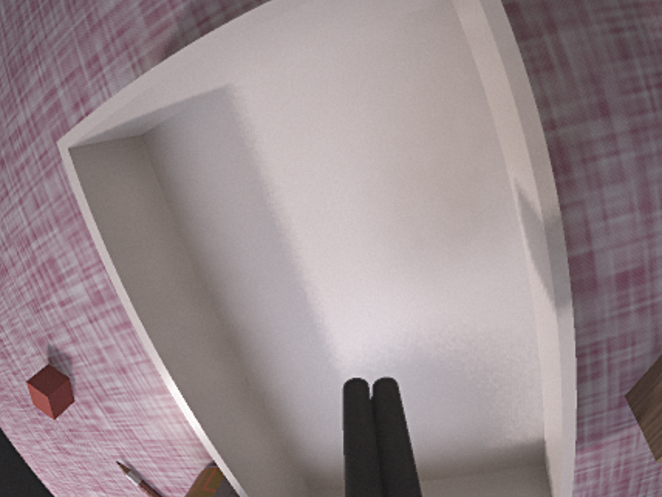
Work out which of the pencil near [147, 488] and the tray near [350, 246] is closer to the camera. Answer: the tray
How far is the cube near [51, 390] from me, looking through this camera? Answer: 0.227 m
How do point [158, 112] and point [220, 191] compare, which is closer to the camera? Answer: point [158, 112]
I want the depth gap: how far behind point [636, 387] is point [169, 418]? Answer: 0.084 m
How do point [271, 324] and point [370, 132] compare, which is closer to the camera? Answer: point [370, 132]
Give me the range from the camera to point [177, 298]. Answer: 0.161 m
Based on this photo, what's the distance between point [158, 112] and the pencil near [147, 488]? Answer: 0.289 m
